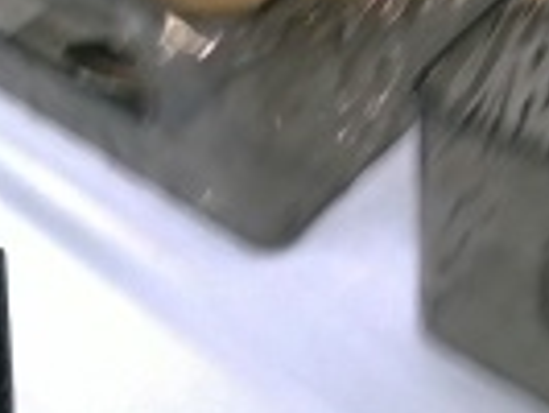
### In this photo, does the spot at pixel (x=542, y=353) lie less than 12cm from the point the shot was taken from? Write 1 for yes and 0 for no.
0

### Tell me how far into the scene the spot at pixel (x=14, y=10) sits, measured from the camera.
about 26cm

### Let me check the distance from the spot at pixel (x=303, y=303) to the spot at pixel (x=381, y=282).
about 2cm

